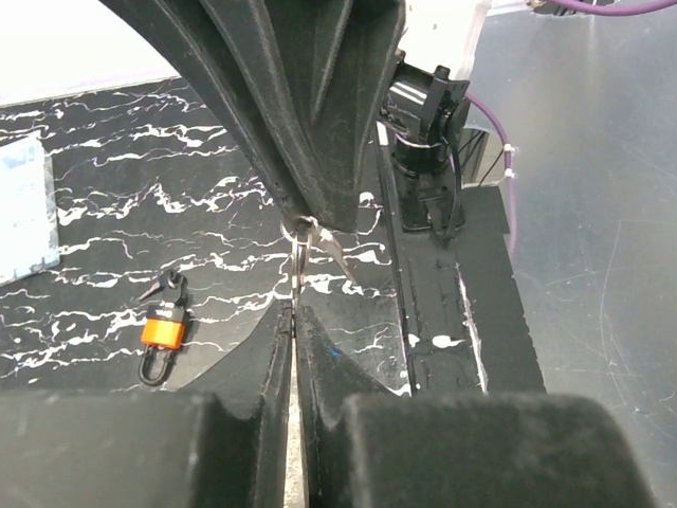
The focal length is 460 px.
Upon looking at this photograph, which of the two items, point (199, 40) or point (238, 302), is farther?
point (238, 302)

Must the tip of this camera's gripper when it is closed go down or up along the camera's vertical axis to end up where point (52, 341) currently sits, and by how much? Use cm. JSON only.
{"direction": "down", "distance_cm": 8.2}

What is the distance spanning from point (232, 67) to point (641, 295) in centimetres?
48.9

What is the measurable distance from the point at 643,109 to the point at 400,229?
33.9 cm

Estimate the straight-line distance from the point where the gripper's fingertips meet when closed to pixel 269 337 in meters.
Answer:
0.040

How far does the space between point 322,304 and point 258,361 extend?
0.408 m

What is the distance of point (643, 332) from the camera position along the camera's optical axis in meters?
0.459

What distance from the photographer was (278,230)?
547 millimetres

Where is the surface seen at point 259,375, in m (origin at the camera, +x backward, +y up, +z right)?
(-0.085, -0.023, -0.015)

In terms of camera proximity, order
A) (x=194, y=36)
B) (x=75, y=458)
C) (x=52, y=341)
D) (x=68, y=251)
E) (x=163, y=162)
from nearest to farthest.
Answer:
(x=75, y=458), (x=194, y=36), (x=52, y=341), (x=68, y=251), (x=163, y=162)

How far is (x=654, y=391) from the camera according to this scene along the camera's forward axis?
1.425 ft

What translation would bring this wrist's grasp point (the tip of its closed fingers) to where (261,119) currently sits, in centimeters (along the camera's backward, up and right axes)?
(1.4, 5.9, -0.8)

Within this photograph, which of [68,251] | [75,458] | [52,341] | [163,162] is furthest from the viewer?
[163,162]

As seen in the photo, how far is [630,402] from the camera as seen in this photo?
1.414 feet

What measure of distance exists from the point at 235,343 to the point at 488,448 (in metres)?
0.476

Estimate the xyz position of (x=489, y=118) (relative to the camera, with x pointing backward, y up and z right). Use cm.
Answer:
(-59.6, 17.2, 18.9)

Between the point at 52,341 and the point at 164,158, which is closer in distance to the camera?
the point at 52,341

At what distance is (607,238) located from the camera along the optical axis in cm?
50.9

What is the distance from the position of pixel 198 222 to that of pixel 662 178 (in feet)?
1.768

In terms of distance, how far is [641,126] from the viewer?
1.882ft

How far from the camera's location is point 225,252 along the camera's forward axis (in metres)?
0.538

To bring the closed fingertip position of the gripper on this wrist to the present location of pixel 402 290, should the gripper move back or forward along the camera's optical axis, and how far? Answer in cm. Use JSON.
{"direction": "forward", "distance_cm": 35.2}

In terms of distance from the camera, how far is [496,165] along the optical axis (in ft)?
1.845

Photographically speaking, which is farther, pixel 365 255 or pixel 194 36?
pixel 365 255

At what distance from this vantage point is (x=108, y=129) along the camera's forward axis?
0.654 m

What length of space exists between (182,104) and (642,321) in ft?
2.072

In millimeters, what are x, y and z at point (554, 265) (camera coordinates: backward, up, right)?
(-499, -12, 226)
